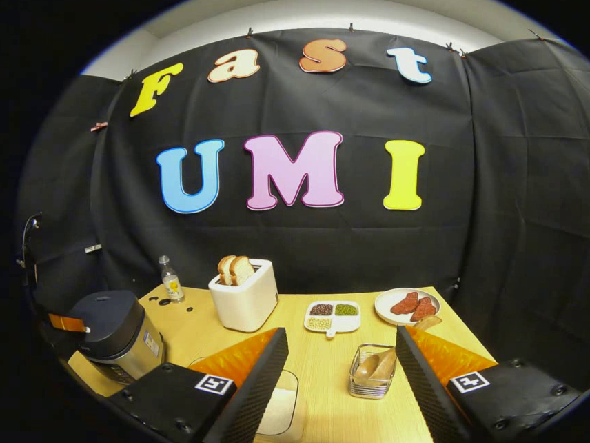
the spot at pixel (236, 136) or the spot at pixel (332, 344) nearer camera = The spot at pixel (332, 344)
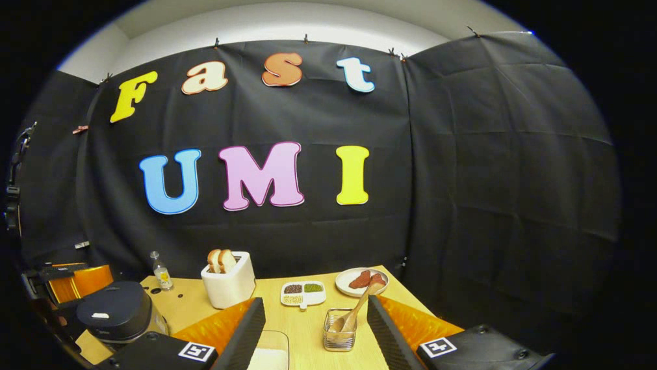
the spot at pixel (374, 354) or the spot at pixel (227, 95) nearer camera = The spot at pixel (374, 354)
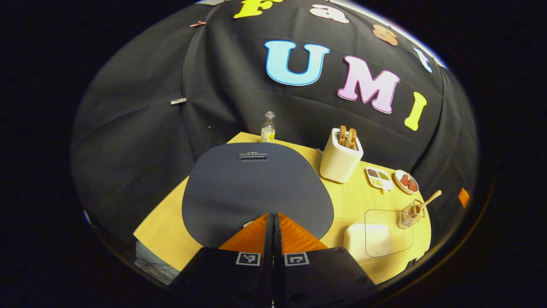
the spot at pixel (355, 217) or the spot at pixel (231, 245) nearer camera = The spot at pixel (231, 245)
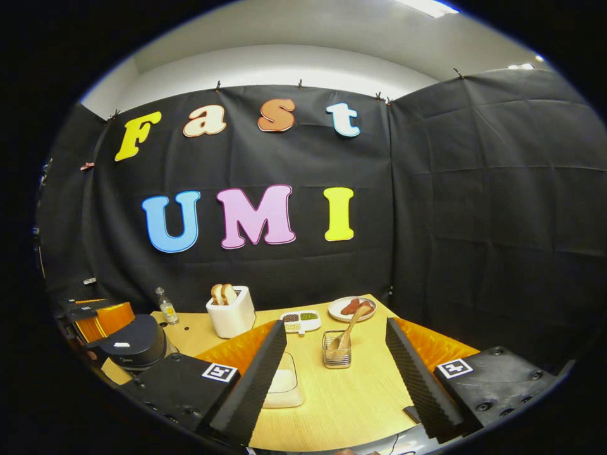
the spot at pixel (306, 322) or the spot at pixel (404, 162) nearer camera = The spot at pixel (306, 322)
